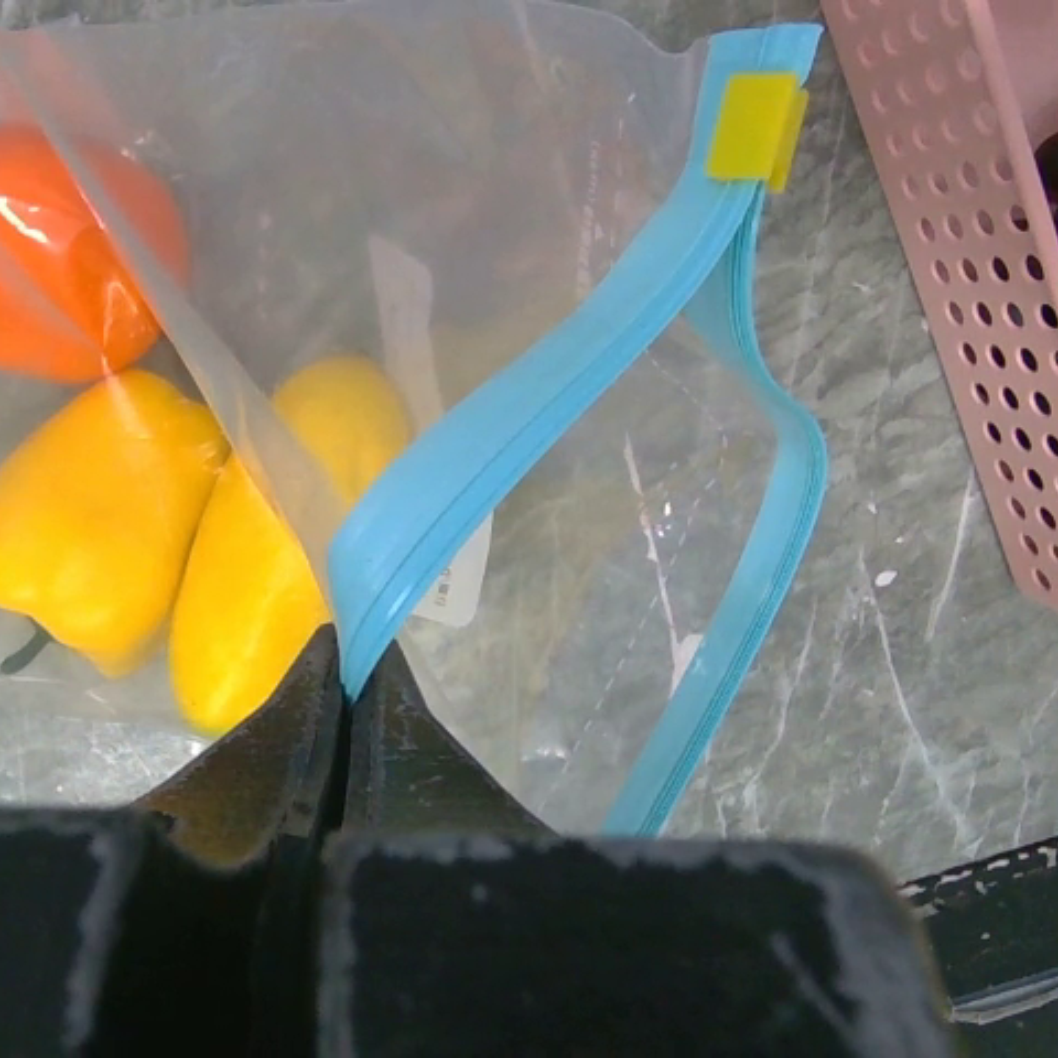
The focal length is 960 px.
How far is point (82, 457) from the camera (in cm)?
26.9
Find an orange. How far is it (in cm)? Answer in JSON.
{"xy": [29, 292], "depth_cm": 25.9}
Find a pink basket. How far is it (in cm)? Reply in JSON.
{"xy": [970, 71], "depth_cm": 25.2}
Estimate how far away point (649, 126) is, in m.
0.312
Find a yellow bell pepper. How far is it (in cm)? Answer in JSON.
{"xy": [76, 530], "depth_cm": 26.7}
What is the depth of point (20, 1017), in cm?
3.0
